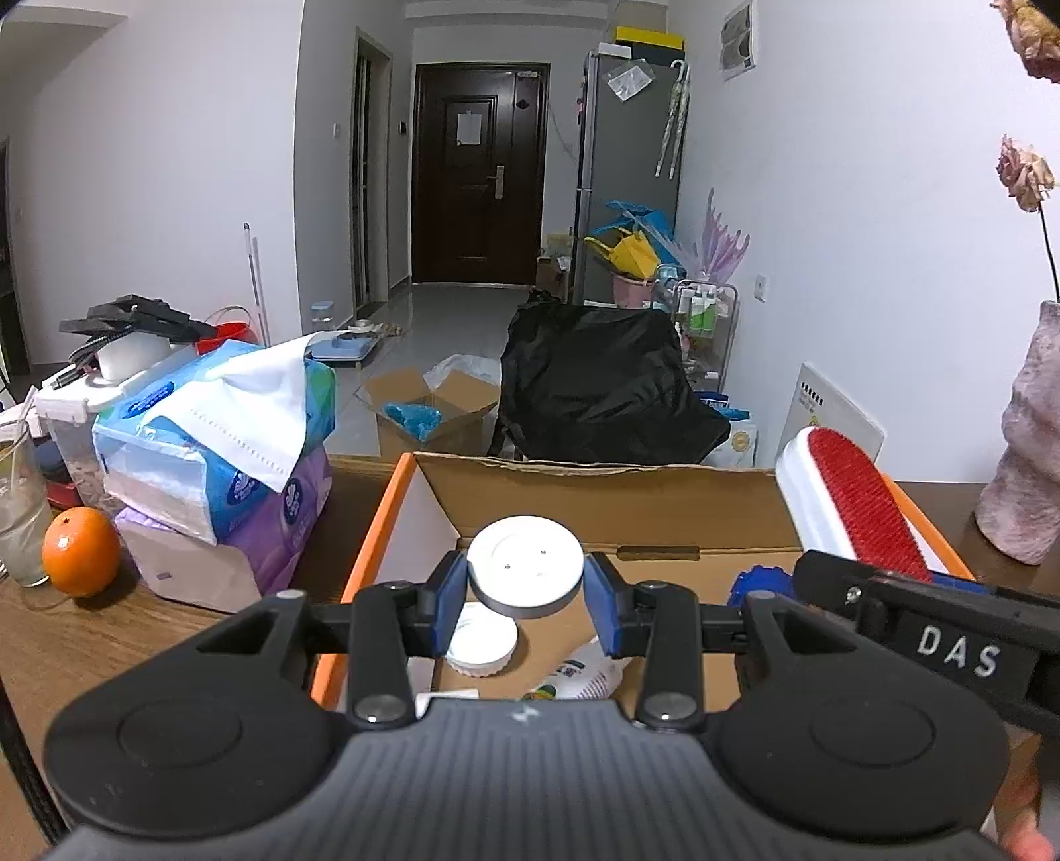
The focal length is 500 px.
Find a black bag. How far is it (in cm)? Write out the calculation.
Position in the image: (603, 391)
Edges: (501, 377), (695, 393)
Apparent size = sqrt((695 - 501)^2 + (393 - 377)^2) = 195 px
Physical size: about 50.1 cm
Depth = focal length * physical size / apparent size = 500 * 50.1 / 195 = 128.5 cm
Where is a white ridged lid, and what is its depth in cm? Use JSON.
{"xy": [482, 643], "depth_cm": 23.1}
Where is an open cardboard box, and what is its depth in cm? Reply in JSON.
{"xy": [597, 504], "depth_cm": 30.1}
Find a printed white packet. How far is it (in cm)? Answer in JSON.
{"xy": [583, 673], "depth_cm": 20.5}
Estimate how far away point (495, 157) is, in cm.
381.8
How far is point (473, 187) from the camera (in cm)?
395.3
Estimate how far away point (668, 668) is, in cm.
7.0
